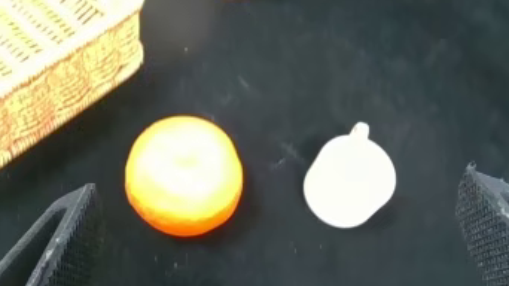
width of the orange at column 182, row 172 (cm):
7.0
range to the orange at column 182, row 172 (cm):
28.0
